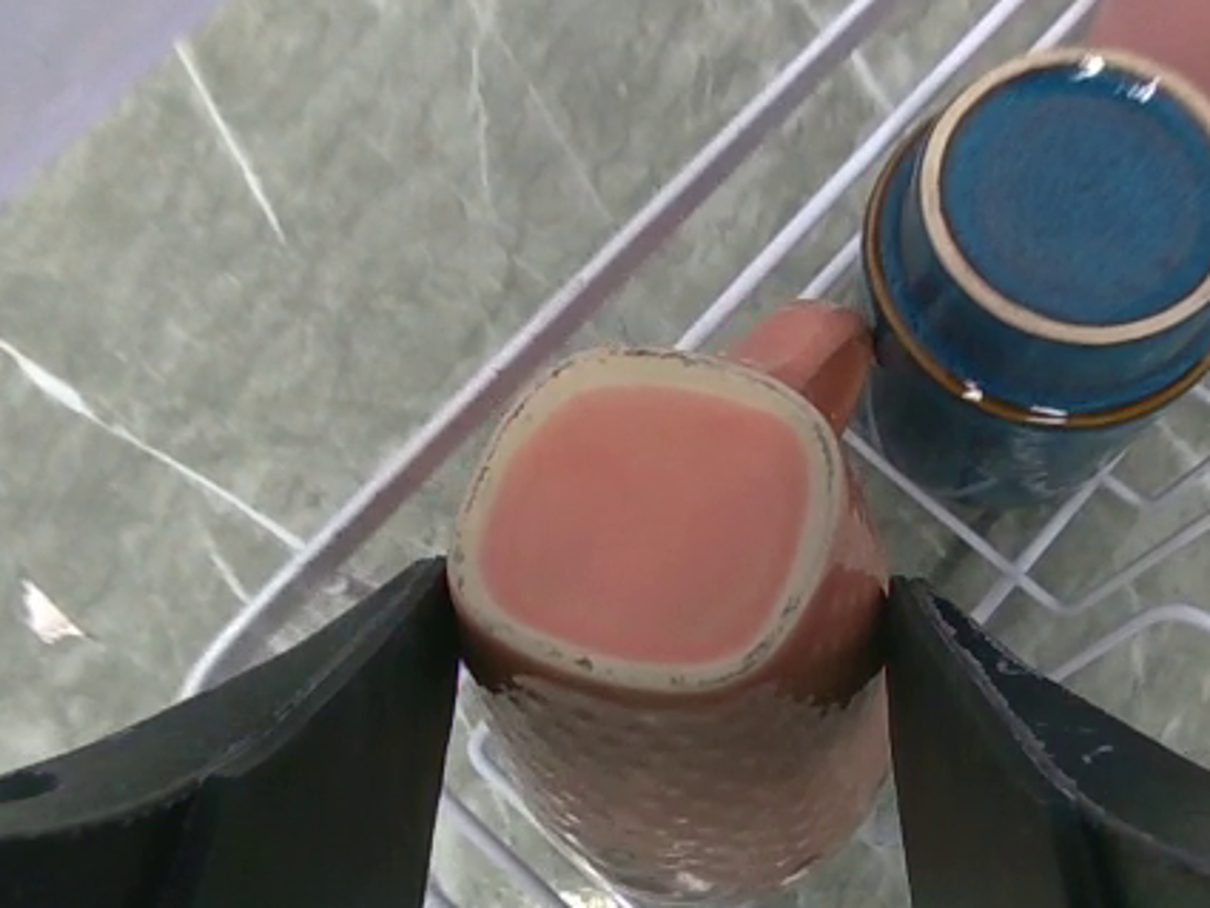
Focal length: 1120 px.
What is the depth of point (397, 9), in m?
0.30
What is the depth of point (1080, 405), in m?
0.18
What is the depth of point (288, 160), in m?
0.29
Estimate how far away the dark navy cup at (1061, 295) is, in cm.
17.8
